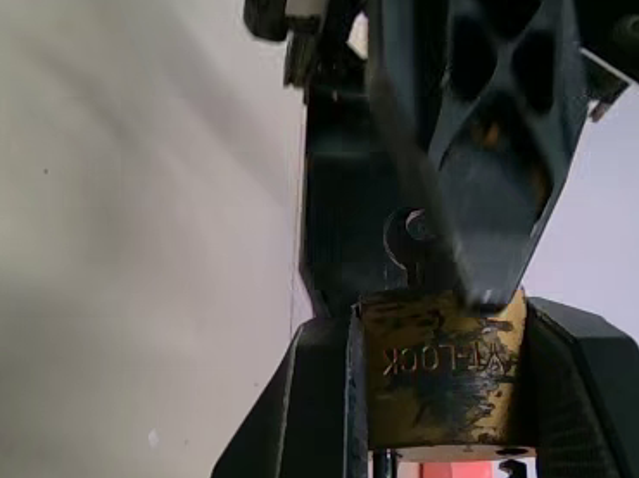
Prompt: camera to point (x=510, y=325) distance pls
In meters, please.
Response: about 0.090 m

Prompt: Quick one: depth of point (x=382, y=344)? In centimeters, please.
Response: about 9.0 cm

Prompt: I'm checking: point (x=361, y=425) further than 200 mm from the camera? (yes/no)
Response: no

